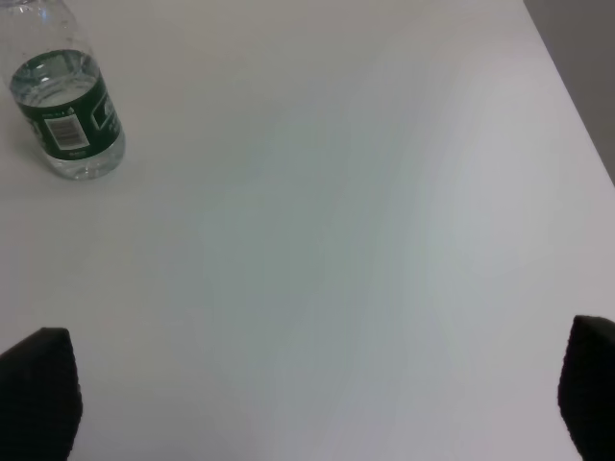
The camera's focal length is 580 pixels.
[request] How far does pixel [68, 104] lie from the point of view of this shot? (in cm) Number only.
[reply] 37.5
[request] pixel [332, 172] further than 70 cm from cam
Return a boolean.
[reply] False
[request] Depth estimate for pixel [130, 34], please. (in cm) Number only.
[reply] 54.1
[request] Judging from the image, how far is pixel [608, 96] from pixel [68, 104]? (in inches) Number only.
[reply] 25.1
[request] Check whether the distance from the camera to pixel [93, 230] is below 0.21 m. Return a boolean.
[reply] False
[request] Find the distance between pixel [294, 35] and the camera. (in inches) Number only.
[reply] 21.2
